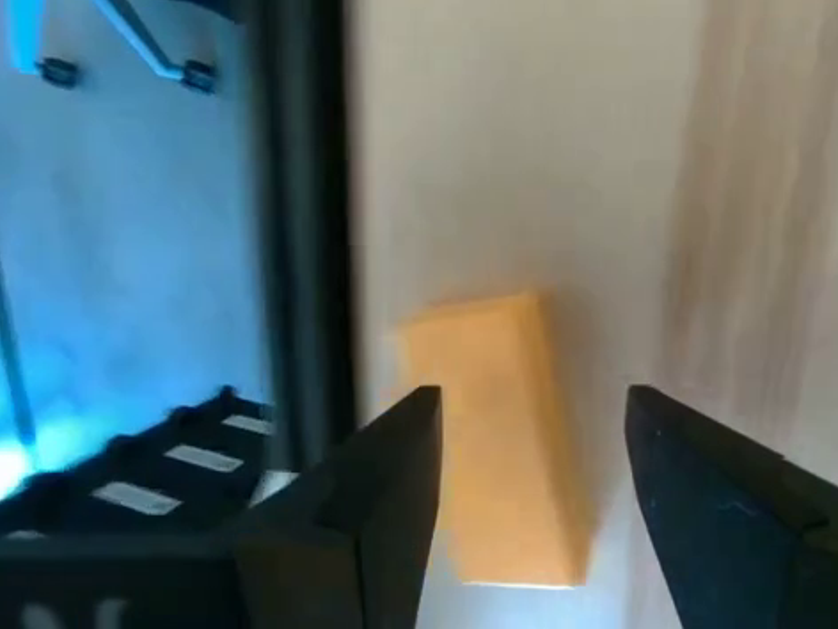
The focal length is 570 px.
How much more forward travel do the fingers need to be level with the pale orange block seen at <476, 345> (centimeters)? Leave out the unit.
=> 0.8
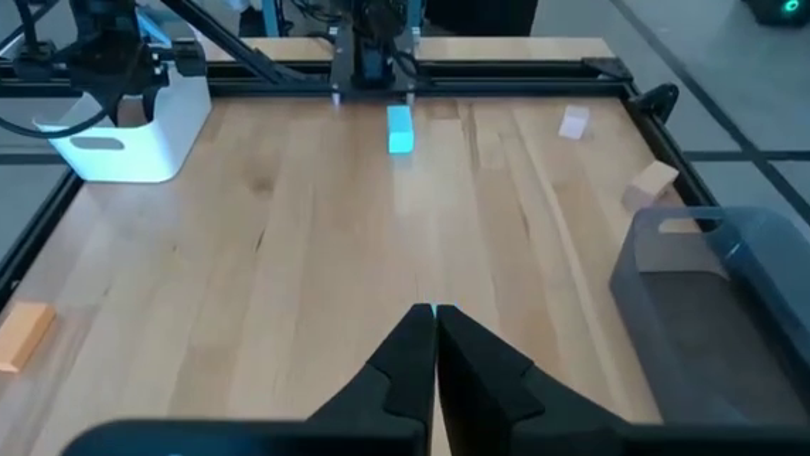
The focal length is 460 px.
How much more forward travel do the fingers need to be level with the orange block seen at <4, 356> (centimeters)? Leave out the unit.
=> 23.4
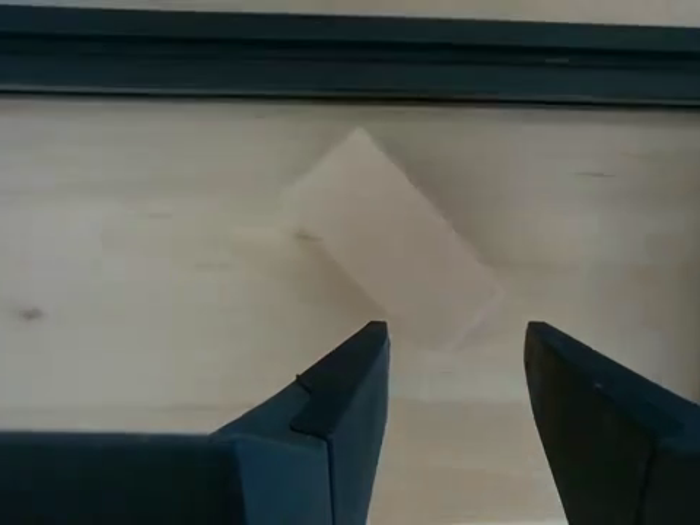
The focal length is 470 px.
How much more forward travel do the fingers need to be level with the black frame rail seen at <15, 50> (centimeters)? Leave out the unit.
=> 5.3
